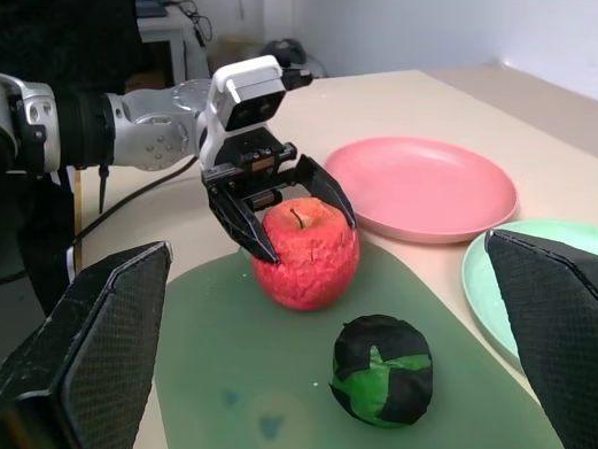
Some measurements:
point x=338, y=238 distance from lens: 30.5 cm
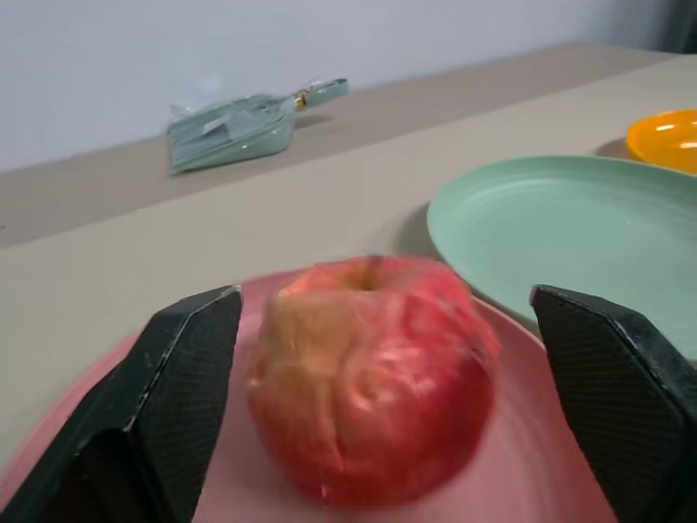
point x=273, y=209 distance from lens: 32.1 cm
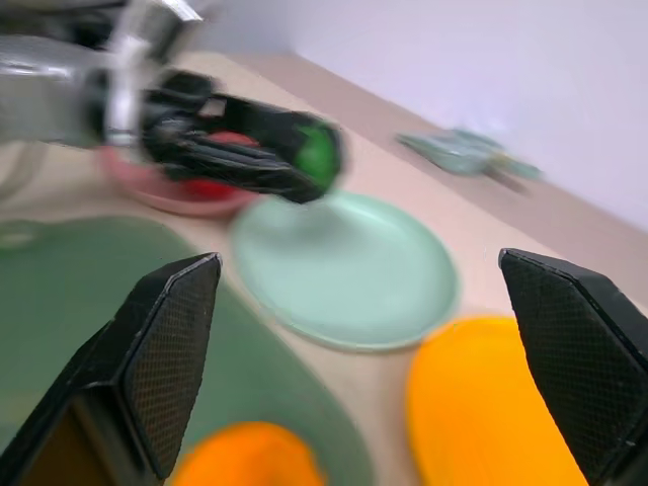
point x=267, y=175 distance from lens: 24.9 cm
